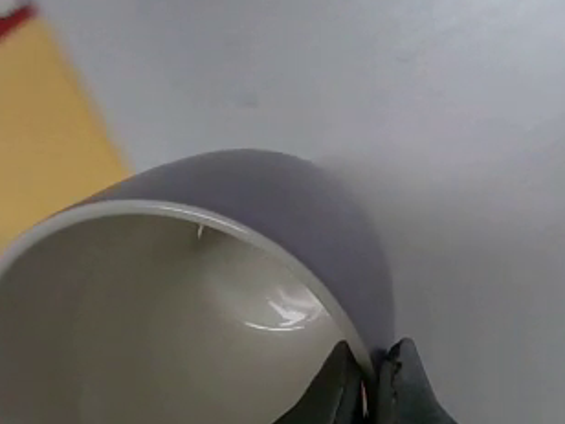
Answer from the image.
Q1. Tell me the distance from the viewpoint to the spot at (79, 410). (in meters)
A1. ~0.171 m

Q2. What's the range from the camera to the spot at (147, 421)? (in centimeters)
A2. ~18.1 cm

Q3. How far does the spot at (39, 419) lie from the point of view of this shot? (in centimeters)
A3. ~16.1 cm

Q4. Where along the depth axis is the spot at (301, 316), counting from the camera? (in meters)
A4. ~0.204 m

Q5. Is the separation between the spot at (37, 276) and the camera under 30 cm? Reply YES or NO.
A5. YES

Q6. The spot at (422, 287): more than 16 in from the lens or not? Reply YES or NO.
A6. NO

